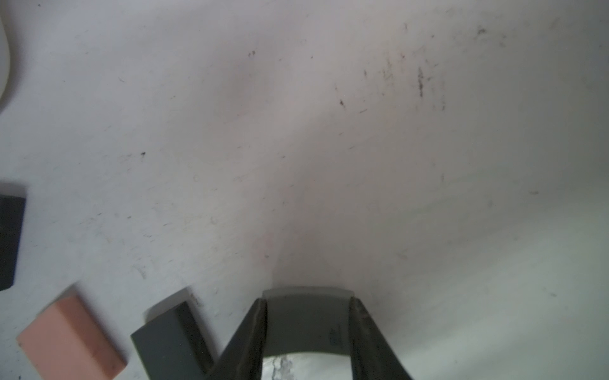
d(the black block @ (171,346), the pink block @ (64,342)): 50 mm
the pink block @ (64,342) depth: 101 mm
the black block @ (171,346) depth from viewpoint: 102 mm
